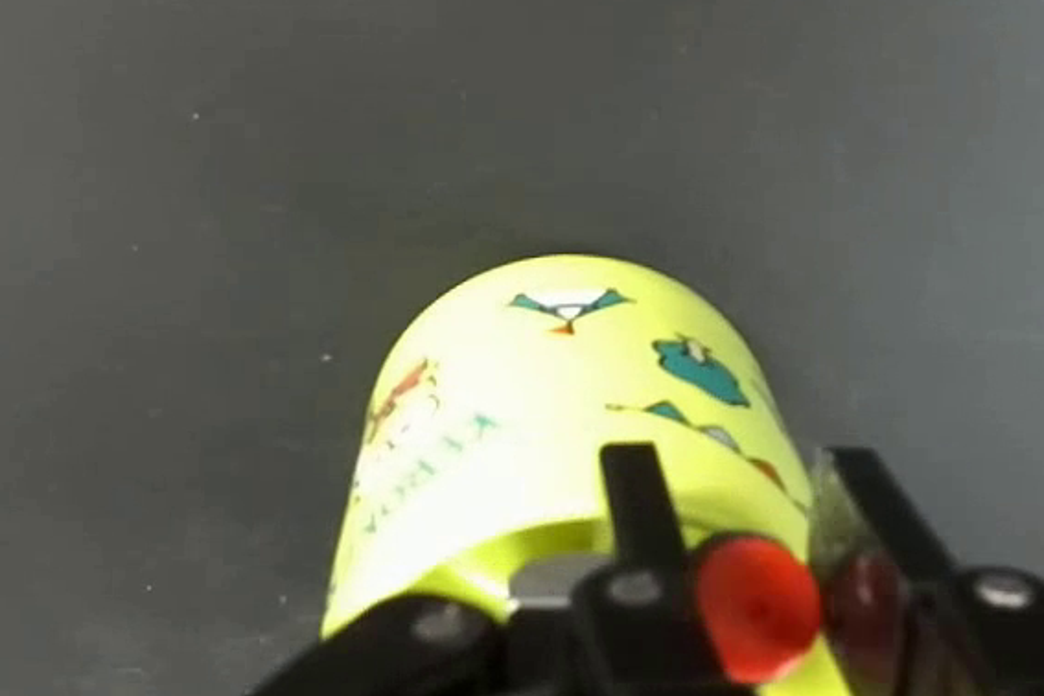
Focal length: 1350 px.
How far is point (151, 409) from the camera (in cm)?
28.7
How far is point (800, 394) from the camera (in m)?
0.286
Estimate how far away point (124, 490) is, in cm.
29.6
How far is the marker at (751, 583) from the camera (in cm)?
16.4
